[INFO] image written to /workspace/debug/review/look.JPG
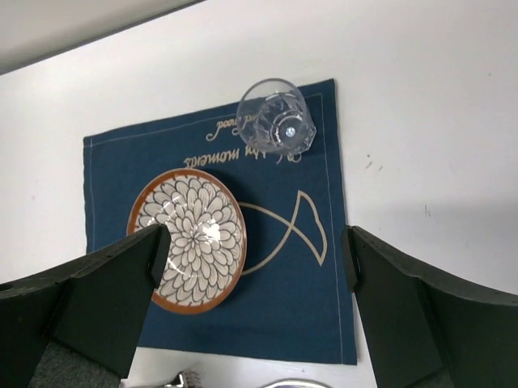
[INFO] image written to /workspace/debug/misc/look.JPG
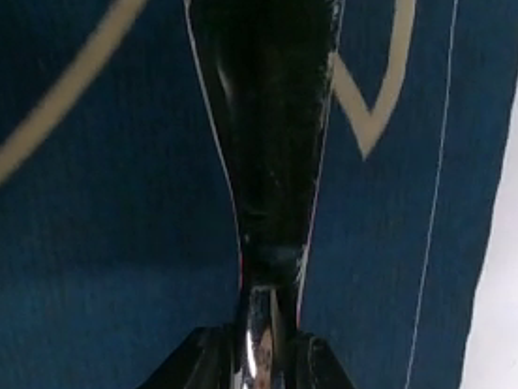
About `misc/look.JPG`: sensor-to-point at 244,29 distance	10.3cm.
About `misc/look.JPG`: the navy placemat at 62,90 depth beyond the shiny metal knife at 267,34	3.3cm.
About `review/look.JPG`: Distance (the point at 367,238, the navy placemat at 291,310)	32.6cm.
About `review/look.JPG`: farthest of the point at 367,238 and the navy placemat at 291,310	The navy placemat at 291,310.
